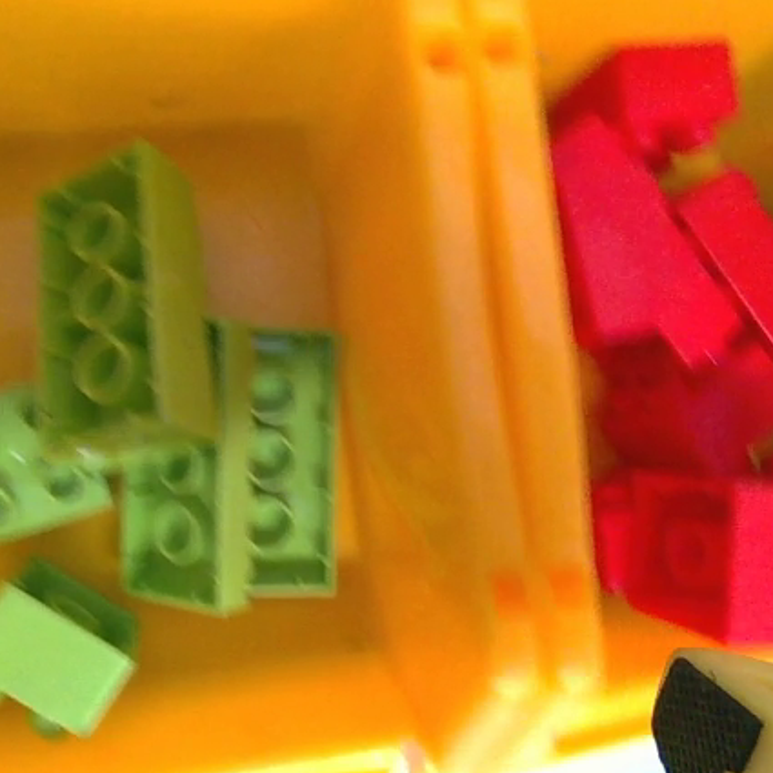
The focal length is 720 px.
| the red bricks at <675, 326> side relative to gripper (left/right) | right |
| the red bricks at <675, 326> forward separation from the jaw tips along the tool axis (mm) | 91 |
